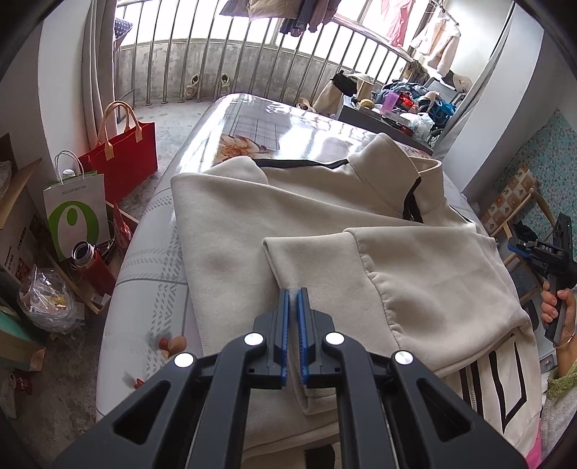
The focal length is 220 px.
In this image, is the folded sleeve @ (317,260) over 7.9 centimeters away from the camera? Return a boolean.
True
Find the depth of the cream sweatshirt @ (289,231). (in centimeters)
17 centimeters
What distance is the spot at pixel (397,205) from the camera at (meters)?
0.25 meters
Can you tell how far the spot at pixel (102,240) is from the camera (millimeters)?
548 millimeters
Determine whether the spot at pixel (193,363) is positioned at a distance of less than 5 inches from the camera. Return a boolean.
True
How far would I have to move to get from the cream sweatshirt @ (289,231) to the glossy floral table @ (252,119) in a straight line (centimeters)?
25 centimeters
